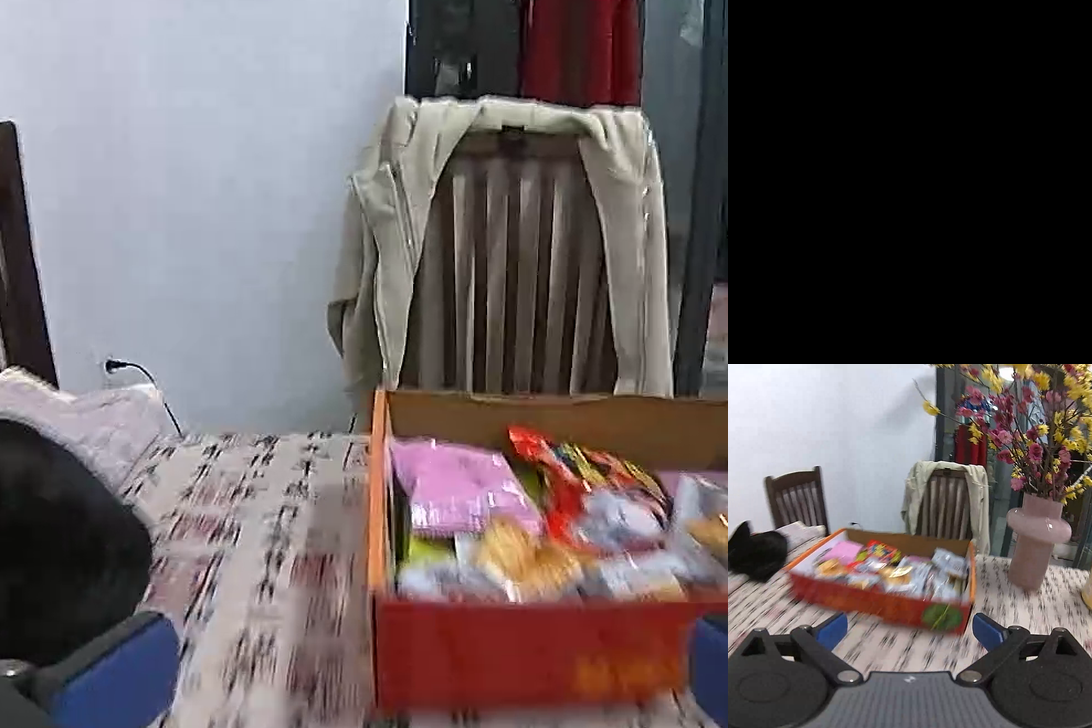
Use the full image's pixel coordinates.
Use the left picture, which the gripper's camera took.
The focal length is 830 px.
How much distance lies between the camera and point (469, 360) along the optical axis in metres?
1.364

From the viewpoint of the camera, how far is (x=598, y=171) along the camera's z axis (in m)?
1.245

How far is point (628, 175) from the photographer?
122.6 centimetres

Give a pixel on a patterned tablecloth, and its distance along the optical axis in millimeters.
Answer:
[272,522], 499 millimeters

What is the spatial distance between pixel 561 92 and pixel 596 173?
0.624 ft

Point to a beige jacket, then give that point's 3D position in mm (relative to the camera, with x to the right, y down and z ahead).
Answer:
(382, 237), at (28, -200, 1294)

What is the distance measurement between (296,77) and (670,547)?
1570 millimetres

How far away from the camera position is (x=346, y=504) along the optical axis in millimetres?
520

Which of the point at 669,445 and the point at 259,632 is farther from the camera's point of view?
the point at 669,445

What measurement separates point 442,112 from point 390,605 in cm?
106.6

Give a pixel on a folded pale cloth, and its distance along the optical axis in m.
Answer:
(51,402), 0.653 m

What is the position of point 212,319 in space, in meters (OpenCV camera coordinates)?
(-0.348, -0.106, 1.879)

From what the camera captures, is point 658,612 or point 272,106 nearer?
point 658,612

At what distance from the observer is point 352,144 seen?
1807 millimetres

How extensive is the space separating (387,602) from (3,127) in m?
0.970

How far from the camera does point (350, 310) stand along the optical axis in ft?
4.596

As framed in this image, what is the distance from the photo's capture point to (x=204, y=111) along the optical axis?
1.739 metres

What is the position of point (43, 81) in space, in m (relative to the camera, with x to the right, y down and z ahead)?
(-0.523, -0.459, 1.214)

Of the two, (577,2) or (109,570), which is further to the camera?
(577,2)

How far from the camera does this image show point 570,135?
1.255 meters
